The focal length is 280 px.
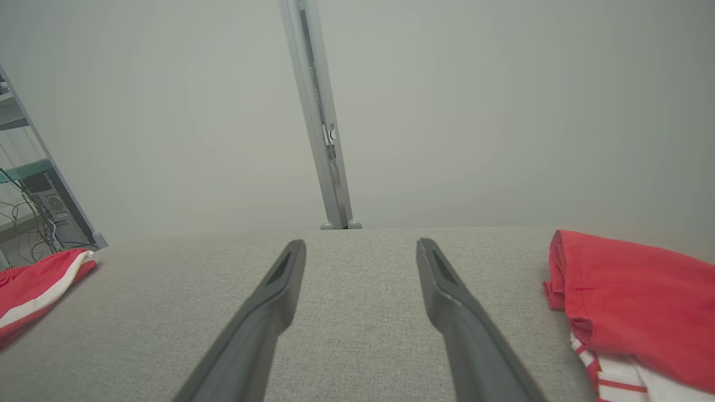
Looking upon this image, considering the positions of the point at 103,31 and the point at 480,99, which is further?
the point at 103,31

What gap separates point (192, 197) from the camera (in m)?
0.821

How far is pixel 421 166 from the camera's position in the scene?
0.646 meters

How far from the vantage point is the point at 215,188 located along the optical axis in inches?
31.04

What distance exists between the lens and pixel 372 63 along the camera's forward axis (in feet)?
1.878

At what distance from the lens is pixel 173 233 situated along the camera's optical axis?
2.990 ft

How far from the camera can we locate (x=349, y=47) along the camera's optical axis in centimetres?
56.9

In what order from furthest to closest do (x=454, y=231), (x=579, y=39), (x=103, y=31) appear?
(x=103, y=31) > (x=579, y=39) > (x=454, y=231)

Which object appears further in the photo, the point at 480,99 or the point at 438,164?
the point at 438,164

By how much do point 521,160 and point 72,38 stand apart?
3.769 ft

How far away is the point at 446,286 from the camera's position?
0.080 meters

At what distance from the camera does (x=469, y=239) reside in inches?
14.17

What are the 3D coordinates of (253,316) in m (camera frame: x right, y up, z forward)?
(-0.027, -0.024, 0.071)

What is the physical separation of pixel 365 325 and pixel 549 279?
0.616 feet

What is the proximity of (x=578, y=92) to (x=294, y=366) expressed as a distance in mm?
669

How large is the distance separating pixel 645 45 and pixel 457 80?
32.7cm

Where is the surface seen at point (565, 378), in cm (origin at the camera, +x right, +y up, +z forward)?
(13.9, -10.4, 17.8)

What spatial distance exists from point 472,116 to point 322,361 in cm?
55.9

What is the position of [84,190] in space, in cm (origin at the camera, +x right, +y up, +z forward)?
(-93.2, 11.2, 91.3)

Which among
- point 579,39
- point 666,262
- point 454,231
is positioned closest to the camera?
point 666,262

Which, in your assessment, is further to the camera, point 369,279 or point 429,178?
point 429,178

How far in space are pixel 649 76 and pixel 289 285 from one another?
0.742m

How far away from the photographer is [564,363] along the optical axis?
0.187 meters
